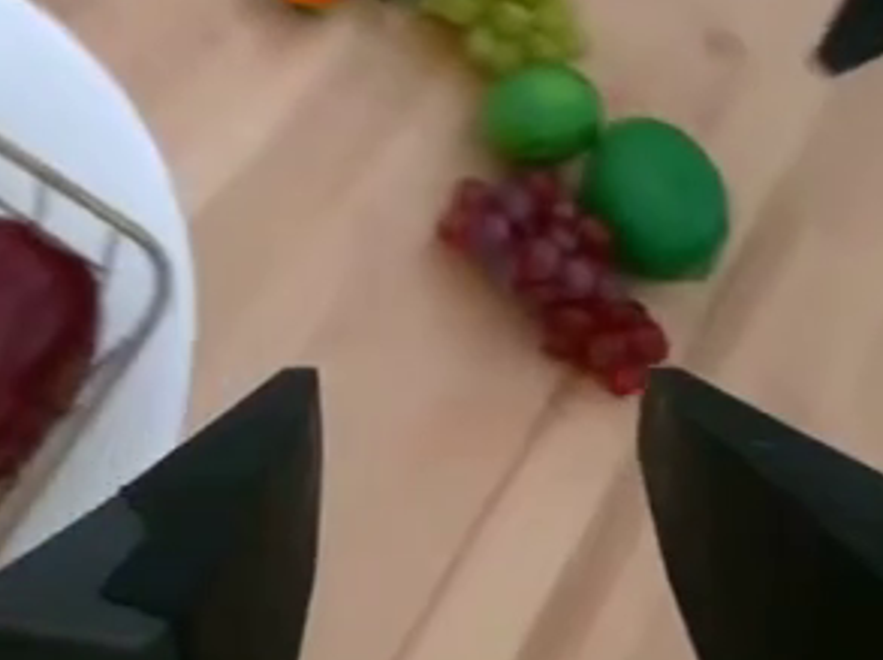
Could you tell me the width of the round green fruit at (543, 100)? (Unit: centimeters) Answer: 5.8 centimeters
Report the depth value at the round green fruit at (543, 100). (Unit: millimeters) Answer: 475 millimeters
